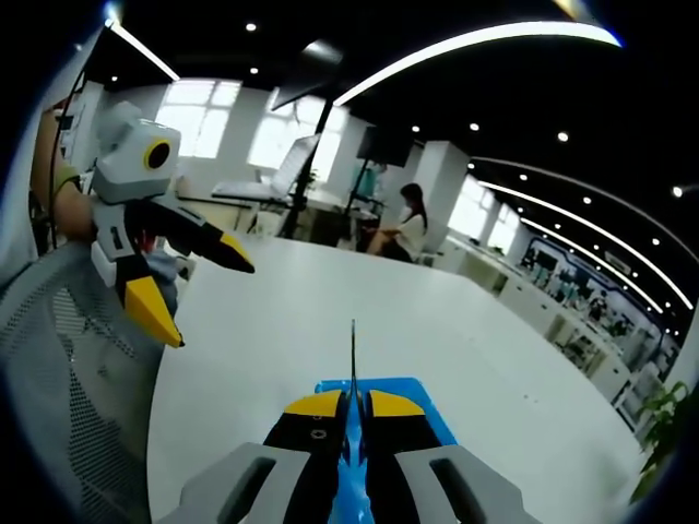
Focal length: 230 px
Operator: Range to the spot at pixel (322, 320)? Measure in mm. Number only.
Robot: 383
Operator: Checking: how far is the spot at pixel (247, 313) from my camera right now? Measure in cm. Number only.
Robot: 32.7
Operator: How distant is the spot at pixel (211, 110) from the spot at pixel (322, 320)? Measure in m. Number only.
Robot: 4.472
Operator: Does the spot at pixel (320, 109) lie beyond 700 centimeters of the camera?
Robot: nope
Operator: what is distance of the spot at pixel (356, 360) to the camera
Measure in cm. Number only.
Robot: 31.9
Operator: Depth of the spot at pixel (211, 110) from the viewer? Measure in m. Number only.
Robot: 2.628
